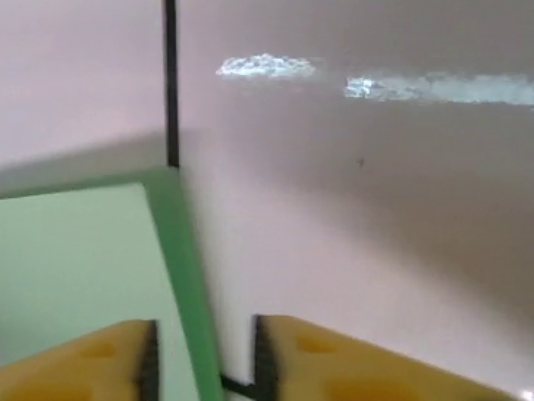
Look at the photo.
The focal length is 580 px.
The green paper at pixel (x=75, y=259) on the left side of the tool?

Yes

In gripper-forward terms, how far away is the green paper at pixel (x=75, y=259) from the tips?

Approximately 2.4 in

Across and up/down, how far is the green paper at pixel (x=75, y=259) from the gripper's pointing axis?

Left 1.4 in, down 1.2 in

